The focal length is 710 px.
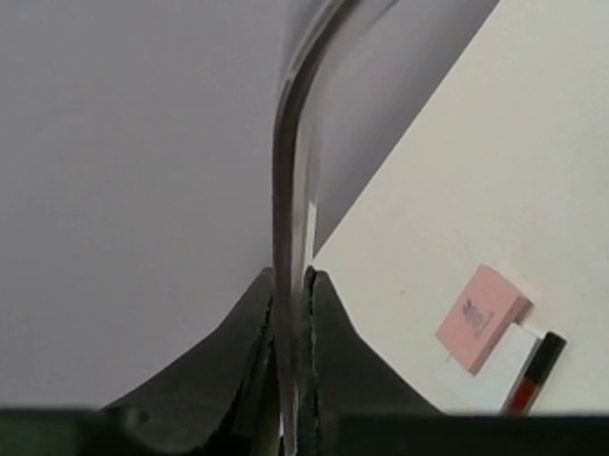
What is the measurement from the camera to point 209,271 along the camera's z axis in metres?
0.85

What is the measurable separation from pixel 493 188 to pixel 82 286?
0.47 meters

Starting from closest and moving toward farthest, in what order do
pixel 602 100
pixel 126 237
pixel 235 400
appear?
pixel 235 400 → pixel 602 100 → pixel 126 237

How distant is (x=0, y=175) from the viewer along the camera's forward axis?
0.71 m

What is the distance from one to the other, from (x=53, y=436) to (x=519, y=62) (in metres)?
0.68

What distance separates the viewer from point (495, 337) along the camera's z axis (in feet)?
1.81

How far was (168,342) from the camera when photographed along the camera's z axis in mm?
894

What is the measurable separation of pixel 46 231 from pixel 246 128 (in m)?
0.24

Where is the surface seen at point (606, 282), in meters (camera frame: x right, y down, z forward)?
(0.217, 0.039, 0.505)

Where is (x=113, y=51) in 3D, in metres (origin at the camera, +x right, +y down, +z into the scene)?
(-0.180, -0.167, 0.672)

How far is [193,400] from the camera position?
3.19 inches

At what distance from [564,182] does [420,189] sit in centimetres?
17.4

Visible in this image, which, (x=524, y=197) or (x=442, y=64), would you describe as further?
(x=442, y=64)

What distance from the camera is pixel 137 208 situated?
30.51 inches

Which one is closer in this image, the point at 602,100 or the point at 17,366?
the point at 602,100

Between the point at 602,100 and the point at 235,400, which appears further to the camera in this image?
the point at 602,100

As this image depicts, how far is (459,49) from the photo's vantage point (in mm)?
768

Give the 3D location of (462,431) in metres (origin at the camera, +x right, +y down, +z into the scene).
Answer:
(0.008, 0.010, 0.034)

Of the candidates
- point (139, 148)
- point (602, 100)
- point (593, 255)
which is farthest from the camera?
point (139, 148)

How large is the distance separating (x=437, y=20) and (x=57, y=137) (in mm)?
406

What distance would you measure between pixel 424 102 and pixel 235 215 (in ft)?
0.81

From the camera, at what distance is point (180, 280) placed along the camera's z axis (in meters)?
0.84

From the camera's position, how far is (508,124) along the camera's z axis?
25.23 inches
